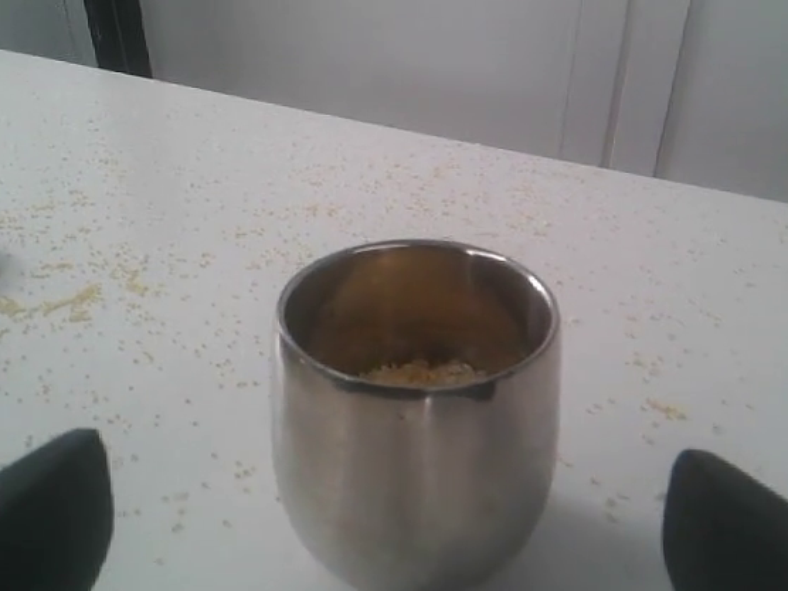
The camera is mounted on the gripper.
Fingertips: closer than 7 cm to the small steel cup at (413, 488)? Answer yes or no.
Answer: Yes
